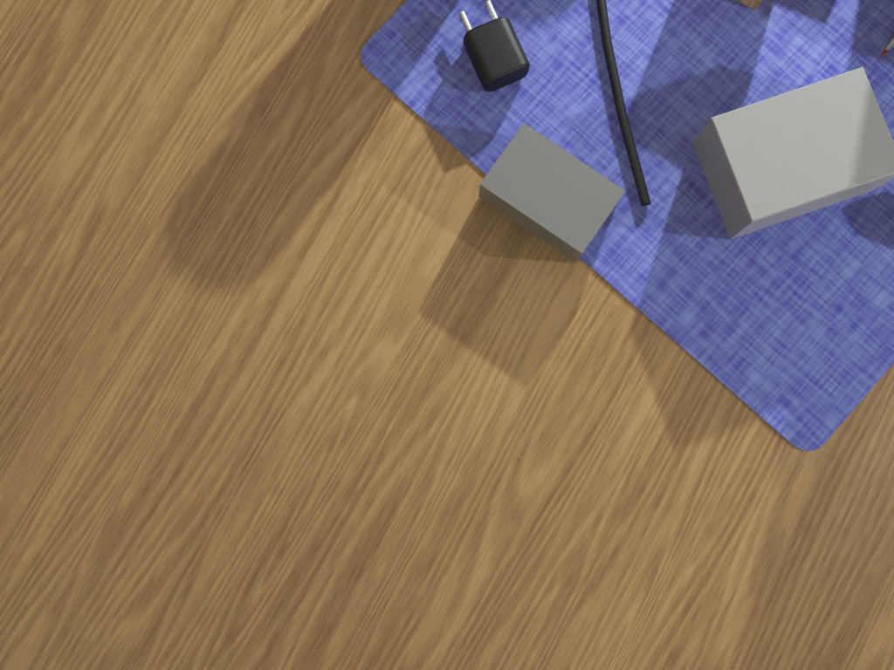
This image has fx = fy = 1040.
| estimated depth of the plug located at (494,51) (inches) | 26.8 |
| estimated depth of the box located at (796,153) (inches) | 25.4 |
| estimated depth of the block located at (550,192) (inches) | 26.1 |
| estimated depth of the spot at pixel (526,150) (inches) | 26.2 |
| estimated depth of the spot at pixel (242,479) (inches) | 26.4 |
